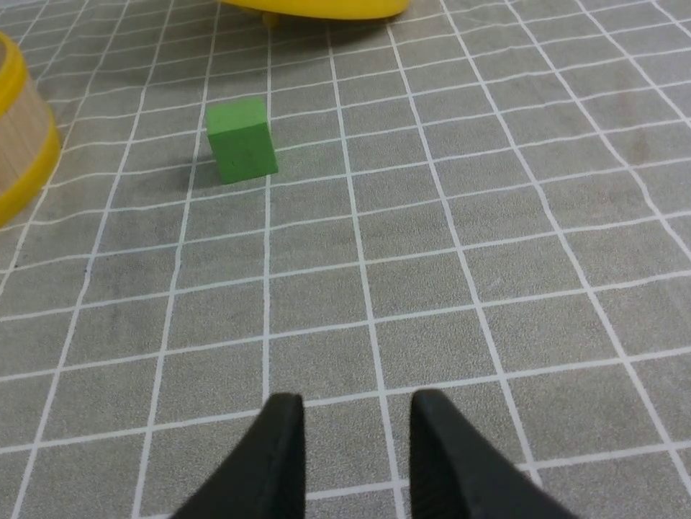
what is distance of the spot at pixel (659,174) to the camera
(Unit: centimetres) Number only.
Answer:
35.7
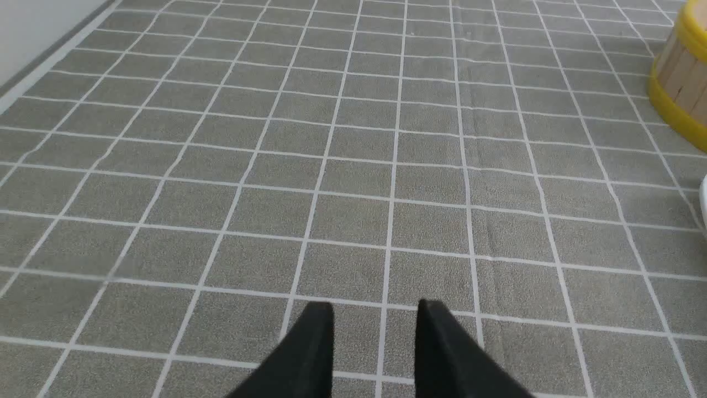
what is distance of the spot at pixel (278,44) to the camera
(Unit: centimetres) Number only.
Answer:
47.2
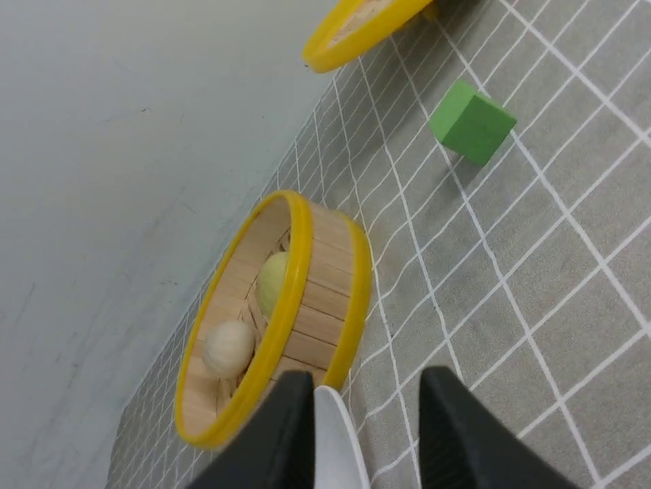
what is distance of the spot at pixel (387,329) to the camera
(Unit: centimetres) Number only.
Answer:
42.1
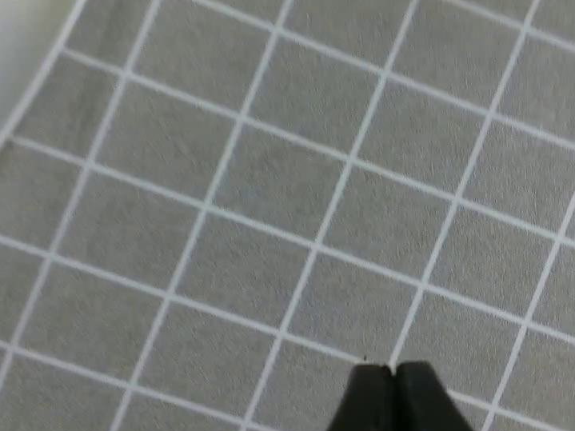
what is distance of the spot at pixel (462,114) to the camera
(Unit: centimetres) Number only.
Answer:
30.9
